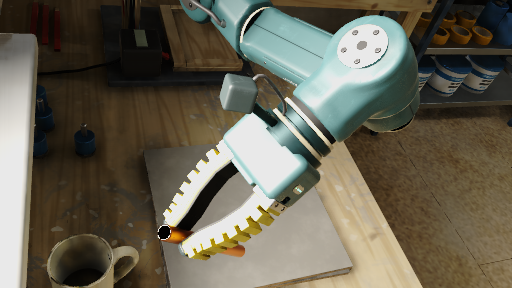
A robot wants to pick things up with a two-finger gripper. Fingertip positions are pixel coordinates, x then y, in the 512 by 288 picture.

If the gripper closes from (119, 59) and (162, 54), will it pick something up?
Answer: Yes

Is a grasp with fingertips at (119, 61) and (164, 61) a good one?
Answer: Yes

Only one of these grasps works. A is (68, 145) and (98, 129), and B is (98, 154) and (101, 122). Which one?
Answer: A

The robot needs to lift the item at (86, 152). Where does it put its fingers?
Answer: [[67, 138], [101, 136]]

